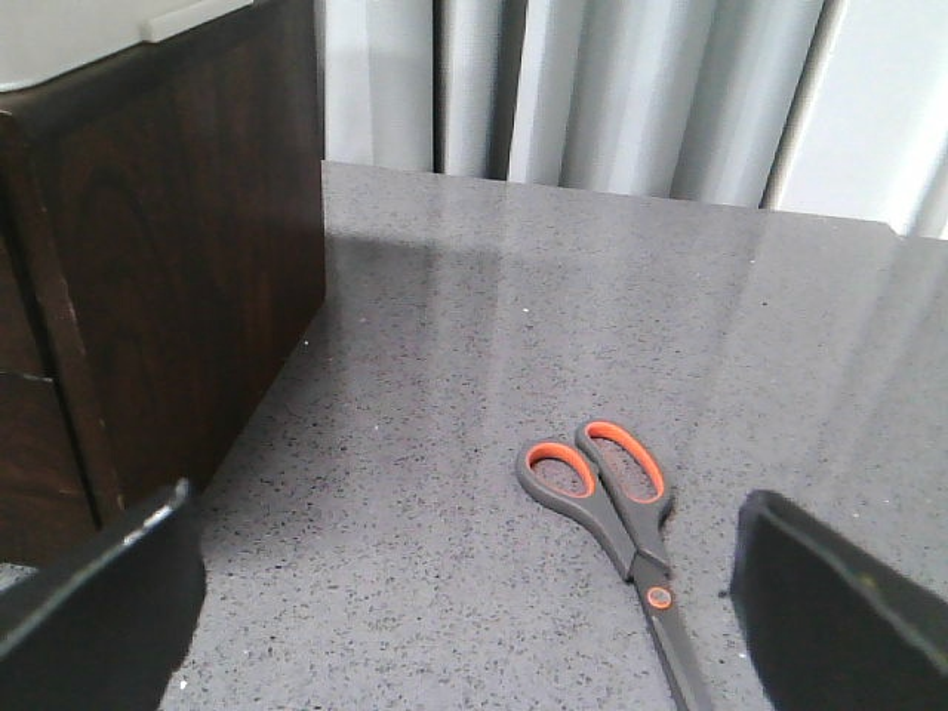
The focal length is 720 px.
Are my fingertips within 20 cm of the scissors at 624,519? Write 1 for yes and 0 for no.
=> 0
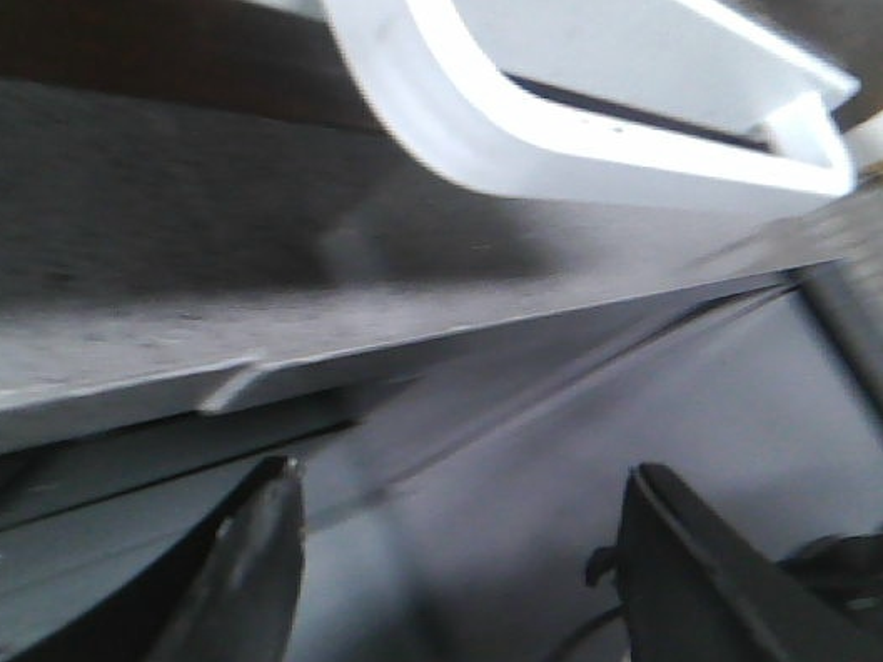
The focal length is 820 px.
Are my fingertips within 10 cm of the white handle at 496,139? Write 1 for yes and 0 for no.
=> 1
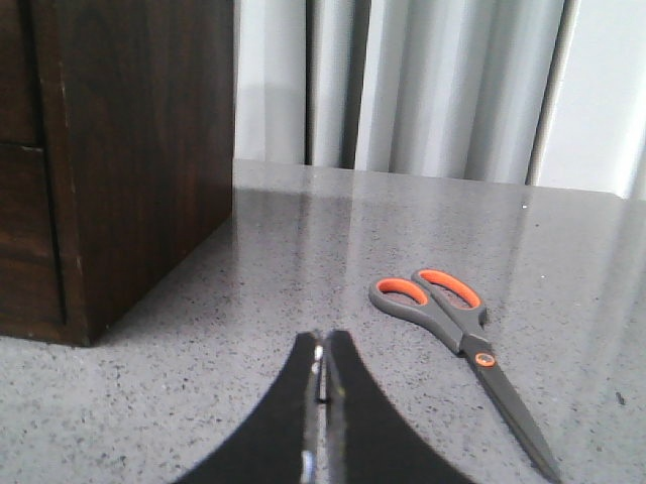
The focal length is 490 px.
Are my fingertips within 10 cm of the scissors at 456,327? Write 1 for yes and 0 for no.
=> 0
